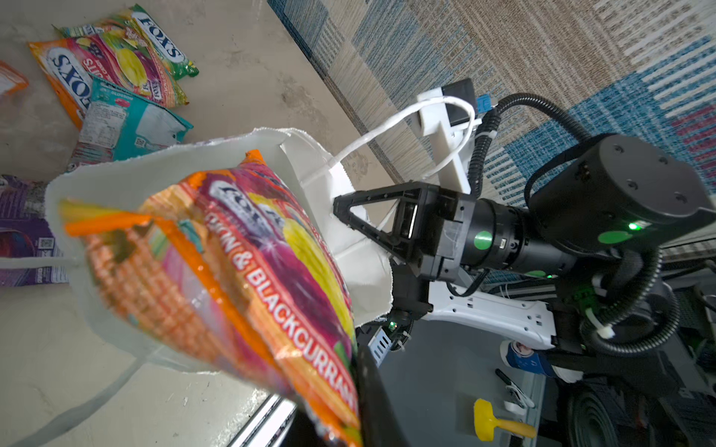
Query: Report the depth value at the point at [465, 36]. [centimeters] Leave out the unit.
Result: 46.1
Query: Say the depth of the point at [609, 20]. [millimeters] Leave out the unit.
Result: 349
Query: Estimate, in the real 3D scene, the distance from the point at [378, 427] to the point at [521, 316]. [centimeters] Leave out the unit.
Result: 44.5
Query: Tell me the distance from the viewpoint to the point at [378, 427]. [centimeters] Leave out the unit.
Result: 5.9
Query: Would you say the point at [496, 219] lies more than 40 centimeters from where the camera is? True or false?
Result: False.
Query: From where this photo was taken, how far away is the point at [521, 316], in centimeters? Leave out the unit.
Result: 39.6
